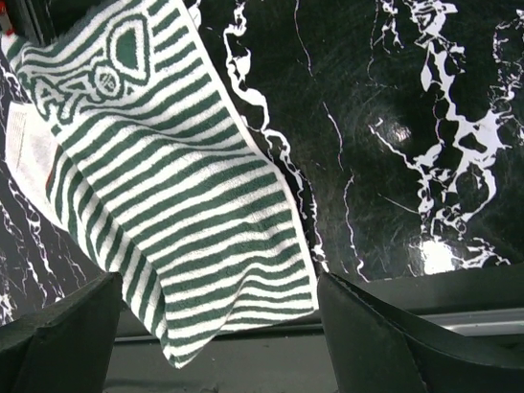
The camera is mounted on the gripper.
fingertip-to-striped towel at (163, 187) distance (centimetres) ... 20.1
